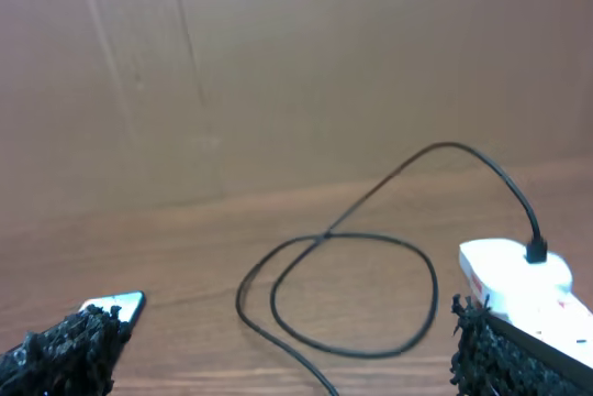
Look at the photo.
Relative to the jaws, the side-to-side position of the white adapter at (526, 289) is 181 mm right.
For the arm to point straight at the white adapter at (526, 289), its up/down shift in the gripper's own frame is 109 mm down.
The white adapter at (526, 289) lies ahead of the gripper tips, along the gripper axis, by 150 mm.
